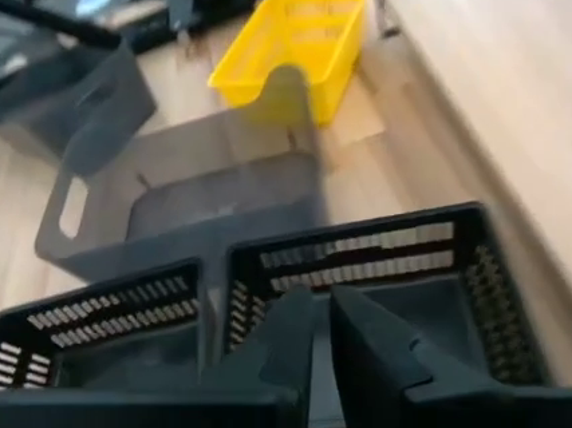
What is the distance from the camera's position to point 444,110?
0.371 m

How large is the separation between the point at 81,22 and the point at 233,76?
0.280 metres

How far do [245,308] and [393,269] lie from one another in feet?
0.327

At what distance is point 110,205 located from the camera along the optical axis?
377 millimetres

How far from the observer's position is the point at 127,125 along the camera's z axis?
1.519 feet

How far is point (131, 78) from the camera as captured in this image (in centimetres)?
45.1

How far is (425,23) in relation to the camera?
380mm

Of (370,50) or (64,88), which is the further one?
(64,88)

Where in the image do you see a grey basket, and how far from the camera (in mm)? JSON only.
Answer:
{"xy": [192, 193], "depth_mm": 392}

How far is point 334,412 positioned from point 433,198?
0.165 meters

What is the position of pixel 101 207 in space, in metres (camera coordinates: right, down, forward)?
(-0.156, -0.005, 0.365)

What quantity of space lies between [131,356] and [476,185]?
27.6 centimetres

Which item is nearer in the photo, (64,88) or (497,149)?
(497,149)

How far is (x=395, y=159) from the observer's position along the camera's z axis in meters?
0.350

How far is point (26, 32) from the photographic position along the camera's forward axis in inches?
20.92

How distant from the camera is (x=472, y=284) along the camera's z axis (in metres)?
0.264

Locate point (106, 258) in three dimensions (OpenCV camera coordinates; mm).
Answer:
(-121, 30, 291)

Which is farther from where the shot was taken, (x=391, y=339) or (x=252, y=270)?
(x=252, y=270)
